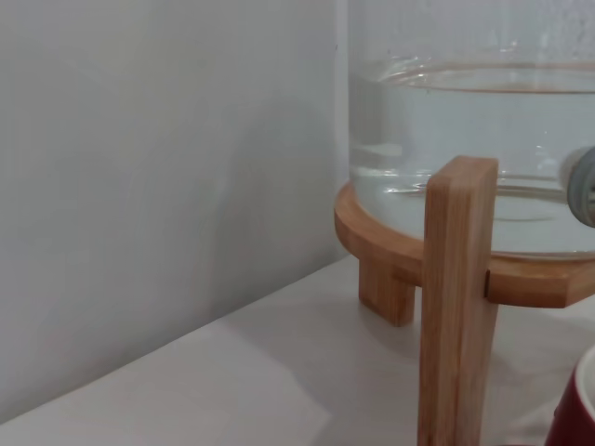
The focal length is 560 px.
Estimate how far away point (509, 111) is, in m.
0.20
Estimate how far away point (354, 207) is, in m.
0.26
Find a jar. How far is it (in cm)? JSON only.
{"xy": [496, 99], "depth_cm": 19.8}
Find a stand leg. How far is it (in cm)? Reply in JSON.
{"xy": [385, 295], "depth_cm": 35.0}
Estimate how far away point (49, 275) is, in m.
0.29
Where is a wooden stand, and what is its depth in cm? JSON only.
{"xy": [463, 279], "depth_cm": 17.9}
